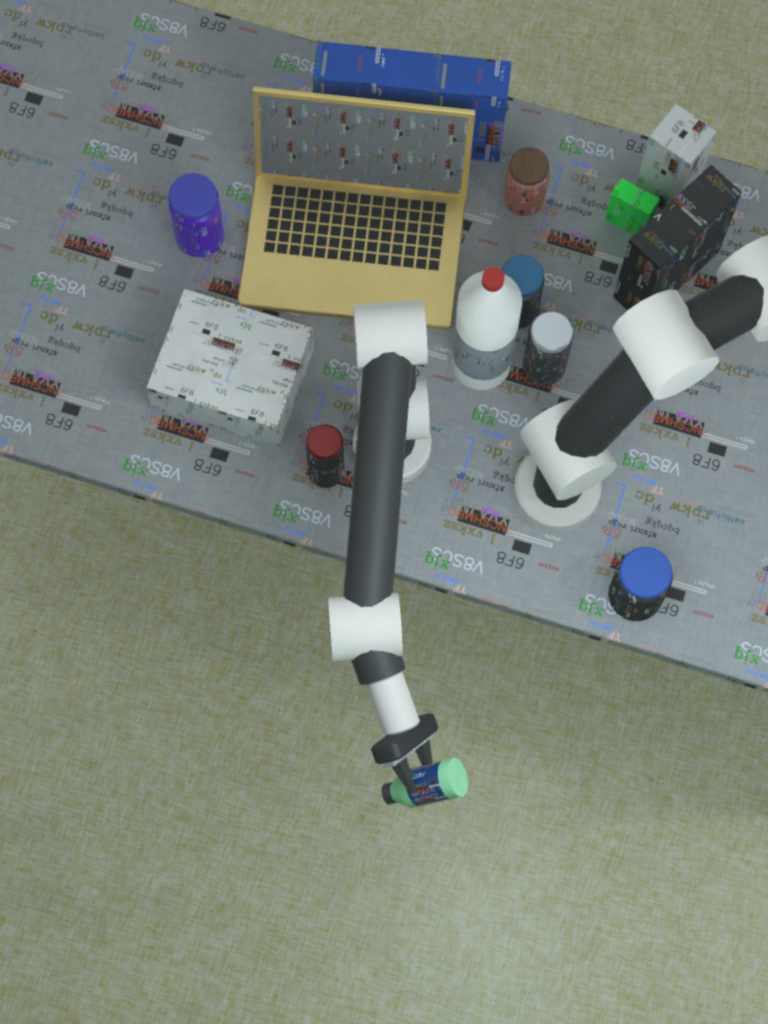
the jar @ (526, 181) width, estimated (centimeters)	6
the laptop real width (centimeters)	32
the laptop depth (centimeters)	318
